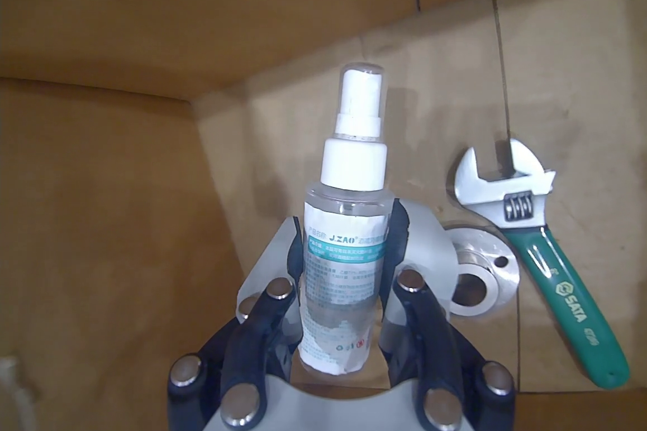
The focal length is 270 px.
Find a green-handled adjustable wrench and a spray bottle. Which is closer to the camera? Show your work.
Green-handled adjustable wrench: at (512, 203), depth ≈ 12.2 cm
Spray bottle: at (348, 207), depth ≈ 9.9 cm
Comparison: 9.9 < 12.2
Closer: spray bottle
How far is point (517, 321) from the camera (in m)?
0.145
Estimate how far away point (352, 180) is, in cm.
10.0
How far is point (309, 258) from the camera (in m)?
0.113
